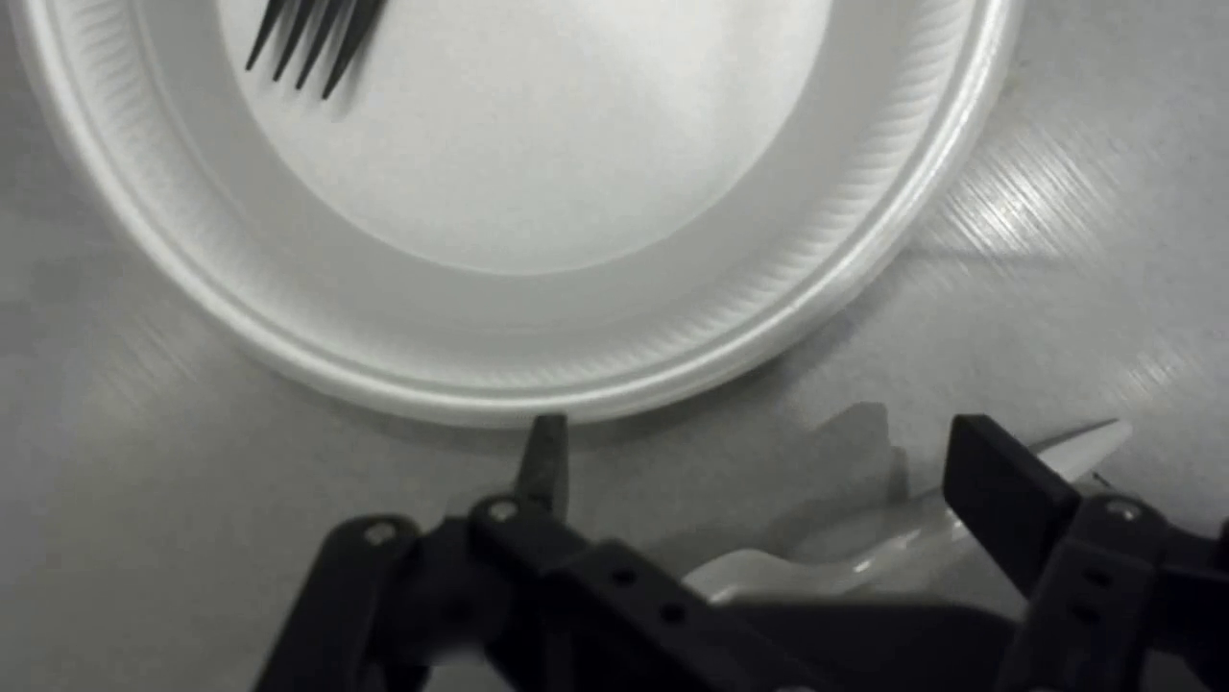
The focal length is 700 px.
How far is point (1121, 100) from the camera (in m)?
0.17
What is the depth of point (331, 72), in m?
0.17
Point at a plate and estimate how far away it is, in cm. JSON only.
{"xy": [538, 331], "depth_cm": 17.1}
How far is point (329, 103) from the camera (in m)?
0.18
